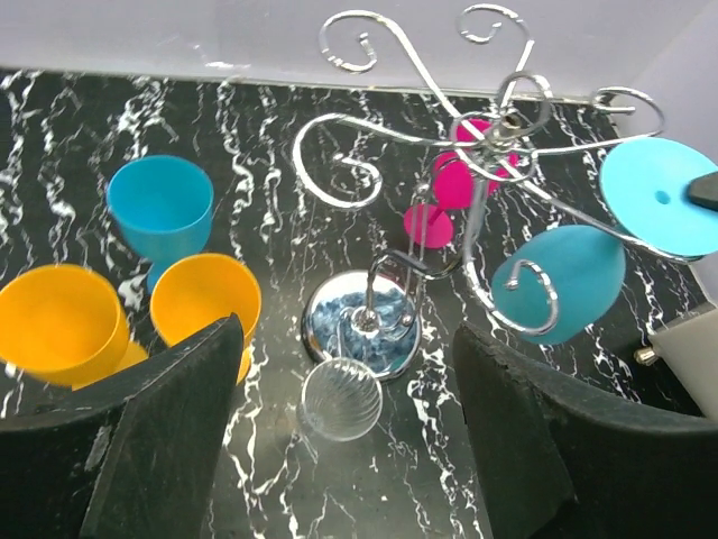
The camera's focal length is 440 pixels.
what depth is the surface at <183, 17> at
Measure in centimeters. Approximately 60.6cm.
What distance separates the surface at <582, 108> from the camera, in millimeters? 851mm.
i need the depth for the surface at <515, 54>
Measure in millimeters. 765mm.
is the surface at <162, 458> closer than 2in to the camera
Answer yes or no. no
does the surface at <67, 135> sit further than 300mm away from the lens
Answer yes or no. yes
